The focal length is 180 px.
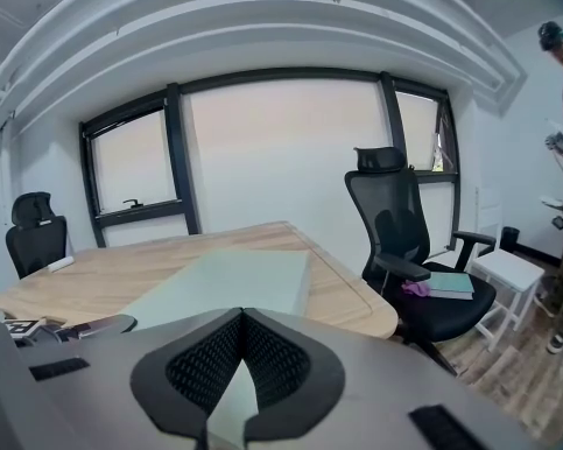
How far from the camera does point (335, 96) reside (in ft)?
3.83

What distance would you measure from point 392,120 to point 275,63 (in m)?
0.99

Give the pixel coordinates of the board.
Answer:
[226, 267]

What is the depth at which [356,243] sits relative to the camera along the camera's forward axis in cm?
143.0

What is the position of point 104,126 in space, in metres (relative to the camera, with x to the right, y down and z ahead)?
(-1.363, -0.799, 0.844)

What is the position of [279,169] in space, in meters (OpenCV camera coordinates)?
(-0.010, -0.387, 1.209)

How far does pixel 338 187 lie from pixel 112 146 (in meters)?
1.81

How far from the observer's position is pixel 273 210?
49.62 inches

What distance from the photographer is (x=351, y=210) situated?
1364mm

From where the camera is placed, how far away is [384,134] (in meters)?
1.29

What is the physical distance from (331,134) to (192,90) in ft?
3.49

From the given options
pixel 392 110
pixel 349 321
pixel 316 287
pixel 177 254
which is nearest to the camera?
pixel 349 321

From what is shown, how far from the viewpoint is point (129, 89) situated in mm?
737

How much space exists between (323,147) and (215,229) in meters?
0.99

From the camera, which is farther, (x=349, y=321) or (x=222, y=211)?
(x=222, y=211)

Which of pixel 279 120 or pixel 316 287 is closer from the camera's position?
pixel 316 287

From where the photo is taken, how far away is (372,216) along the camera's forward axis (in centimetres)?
89.1

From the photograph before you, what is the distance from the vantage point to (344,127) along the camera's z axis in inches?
48.33
